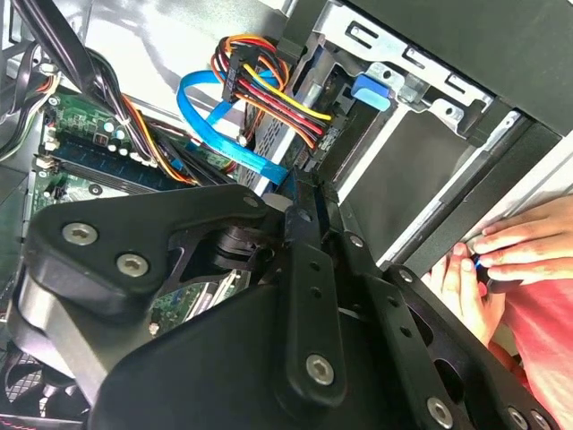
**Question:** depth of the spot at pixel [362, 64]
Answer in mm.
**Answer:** 148 millimetres

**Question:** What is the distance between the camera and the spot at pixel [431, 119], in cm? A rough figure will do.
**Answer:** 23 centimetres

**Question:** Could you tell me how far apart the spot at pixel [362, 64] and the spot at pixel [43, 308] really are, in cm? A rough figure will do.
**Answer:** 14 centimetres

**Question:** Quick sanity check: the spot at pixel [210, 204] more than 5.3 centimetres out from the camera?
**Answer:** yes

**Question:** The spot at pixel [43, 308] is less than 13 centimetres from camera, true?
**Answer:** yes

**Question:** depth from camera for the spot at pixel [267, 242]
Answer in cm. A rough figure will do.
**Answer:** 12 centimetres

